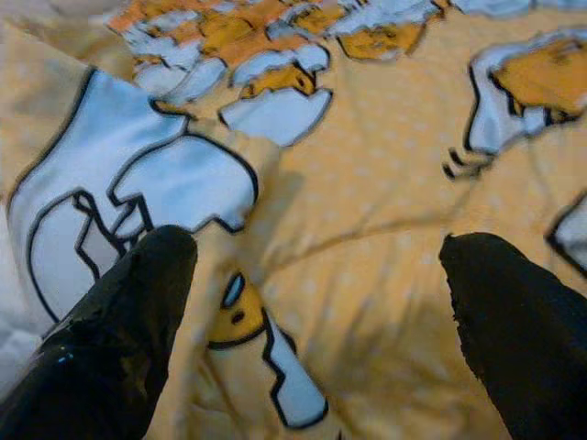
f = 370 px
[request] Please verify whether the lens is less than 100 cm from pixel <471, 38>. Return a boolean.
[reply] true
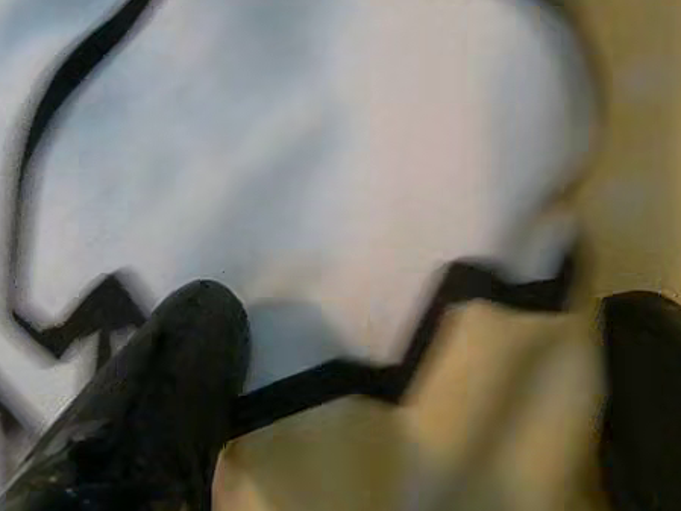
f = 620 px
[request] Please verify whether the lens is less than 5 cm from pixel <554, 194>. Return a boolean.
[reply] false
